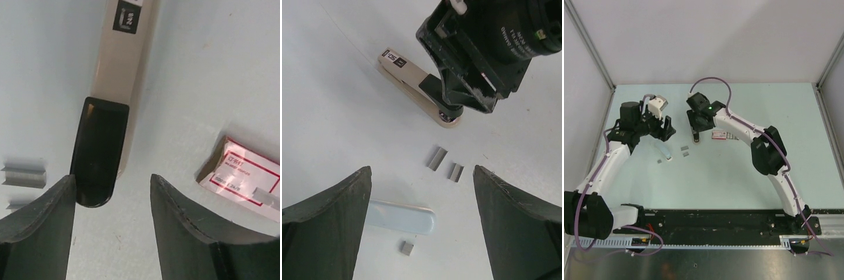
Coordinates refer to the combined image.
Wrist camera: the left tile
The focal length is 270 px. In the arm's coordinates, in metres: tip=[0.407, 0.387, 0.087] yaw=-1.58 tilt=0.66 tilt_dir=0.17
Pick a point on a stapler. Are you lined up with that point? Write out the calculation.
Stapler: at (122, 69)
Where the gripper would land if it went straight down: (113, 176)
Error right in the picture ~ 0.003 m
Error up in the picture ~ 0.058 m
Picture right, in the arm's axes = (cos(yaw), sin(yaw)) = (cos(-1.58), sin(-1.58)) = (-0.009, -1.000)
Picture up, in the arm's axes = (-sin(yaw), cos(yaw)) = (1.000, -0.009)
Move = error right * picture right + error up * picture up = 0.003 * (-0.009, -1.000) + 0.058 * (1.000, -0.009) = (0.058, -0.004) m
Goal = tip + move = (0.407, 0.387) + (0.058, -0.004) = (0.465, 0.383) m
Length of the move = sqrt(0.058**2 + (-0.004)**2) = 0.058 m
Lined up (within 0.02 m)? 0.058 >= 0.02, so no
